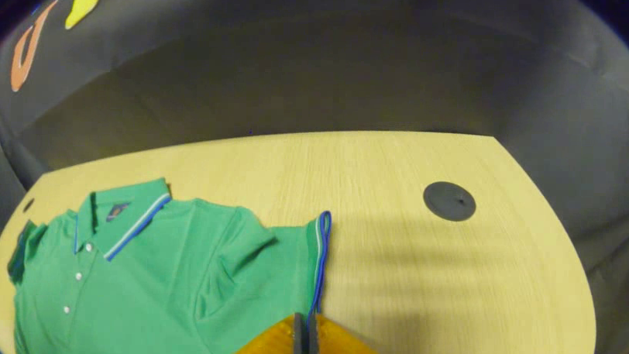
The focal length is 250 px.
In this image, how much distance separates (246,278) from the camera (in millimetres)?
167

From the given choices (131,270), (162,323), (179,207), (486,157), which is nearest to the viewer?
(162,323)

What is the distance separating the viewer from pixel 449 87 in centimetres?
26.1

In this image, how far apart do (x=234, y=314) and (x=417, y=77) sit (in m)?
0.32

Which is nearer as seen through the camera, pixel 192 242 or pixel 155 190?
pixel 192 242

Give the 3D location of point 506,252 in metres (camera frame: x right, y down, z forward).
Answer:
(0.162, 0.065, 0.153)

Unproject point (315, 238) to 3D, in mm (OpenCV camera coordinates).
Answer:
(1, 52, 183)

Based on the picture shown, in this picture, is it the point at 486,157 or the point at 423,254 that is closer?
the point at 423,254

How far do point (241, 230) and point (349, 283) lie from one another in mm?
108

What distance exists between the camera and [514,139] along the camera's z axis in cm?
28.7

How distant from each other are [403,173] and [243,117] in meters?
0.22

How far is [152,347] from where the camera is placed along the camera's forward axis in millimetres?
113

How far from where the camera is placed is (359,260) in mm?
167

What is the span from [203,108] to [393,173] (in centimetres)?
25.8

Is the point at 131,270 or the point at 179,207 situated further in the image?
the point at 179,207

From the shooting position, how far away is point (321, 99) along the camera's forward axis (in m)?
0.29

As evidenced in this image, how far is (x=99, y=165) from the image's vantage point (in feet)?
1.17

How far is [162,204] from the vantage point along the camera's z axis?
0.24 metres

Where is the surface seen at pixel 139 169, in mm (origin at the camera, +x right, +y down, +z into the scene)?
(-272, -24, 320)

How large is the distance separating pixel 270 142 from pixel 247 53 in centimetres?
14.2

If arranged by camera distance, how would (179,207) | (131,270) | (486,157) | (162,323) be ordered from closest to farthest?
(162,323), (131,270), (179,207), (486,157)

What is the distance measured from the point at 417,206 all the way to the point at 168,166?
0.32 metres

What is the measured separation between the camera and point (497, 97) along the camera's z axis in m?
0.25
